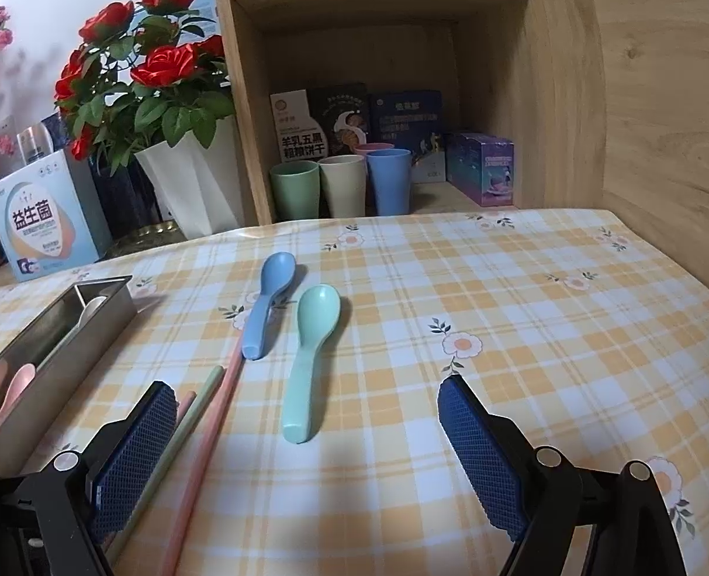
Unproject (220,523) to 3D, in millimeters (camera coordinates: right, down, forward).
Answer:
(-64, 120, 146)

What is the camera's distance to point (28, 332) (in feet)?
0.806

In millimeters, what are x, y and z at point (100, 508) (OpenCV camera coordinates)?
(-53, 49, 53)

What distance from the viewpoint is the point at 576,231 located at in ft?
1.399

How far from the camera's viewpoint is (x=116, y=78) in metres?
0.361

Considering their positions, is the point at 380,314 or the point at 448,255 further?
the point at 448,255

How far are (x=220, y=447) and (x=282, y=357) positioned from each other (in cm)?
8.8

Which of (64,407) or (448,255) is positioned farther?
(448,255)

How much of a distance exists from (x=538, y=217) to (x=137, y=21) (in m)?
0.845

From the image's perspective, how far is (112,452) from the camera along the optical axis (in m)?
0.066

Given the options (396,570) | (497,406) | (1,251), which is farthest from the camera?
(1,251)

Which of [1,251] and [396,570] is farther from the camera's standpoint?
[1,251]

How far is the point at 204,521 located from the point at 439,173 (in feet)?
2.433

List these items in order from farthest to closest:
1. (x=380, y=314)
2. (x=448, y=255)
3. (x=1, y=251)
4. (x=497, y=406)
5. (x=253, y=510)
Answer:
1. (x=1, y=251)
2. (x=448, y=255)
3. (x=380, y=314)
4. (x=497, y=406)
5. (x=253, y=510)

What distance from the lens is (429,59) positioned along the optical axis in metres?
0.670

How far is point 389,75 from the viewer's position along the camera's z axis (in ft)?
2.242

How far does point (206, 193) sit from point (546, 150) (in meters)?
0.492

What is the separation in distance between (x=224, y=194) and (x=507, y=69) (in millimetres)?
498

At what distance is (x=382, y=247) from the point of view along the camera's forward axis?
0.420 m

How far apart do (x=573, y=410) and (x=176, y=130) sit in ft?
1.472

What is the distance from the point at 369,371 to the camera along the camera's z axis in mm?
244

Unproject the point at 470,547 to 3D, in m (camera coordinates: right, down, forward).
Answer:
(0.058, 0.117, 0.129)

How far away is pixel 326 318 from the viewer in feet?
0.925
